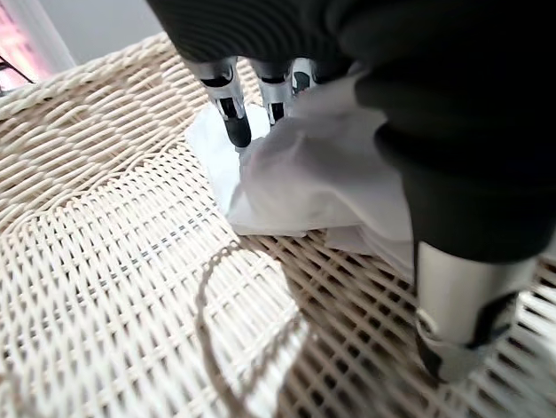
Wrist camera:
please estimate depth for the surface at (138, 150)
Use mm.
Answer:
241 mm.
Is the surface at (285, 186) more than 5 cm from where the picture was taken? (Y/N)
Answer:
Y.
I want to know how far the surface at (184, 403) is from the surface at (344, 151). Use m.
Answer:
0.119 m.
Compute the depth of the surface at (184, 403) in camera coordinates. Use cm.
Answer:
10.8 cm.
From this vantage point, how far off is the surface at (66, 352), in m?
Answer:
0.133 m.
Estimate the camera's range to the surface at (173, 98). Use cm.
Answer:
25.0 cm.
